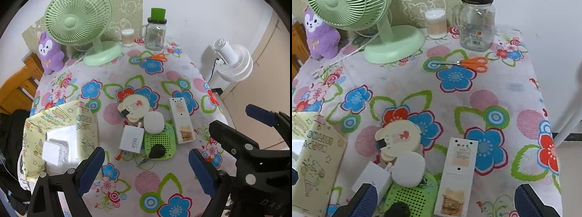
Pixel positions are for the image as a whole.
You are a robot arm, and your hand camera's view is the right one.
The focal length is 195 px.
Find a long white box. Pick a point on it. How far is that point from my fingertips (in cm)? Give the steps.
Where the fingertips would meet: at (447, 187), depth ≈ 12.9 cm
Long white box: at (457, 177), depth ≈ 26.8 cm
Forward = object depth - fingertip depth = 26.8 - 12.9 = 13.9 cm
Right of the fingertips ≈ 1.5 cm
Down from the fingertips ≈ 2.4 cm
Distance = √(forward² + right² + down²) = √(13.9² + 1.5² + 2.4²) = 14.2 cm
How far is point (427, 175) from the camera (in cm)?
28.6
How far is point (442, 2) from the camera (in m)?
0.461
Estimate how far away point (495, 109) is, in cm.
34.8
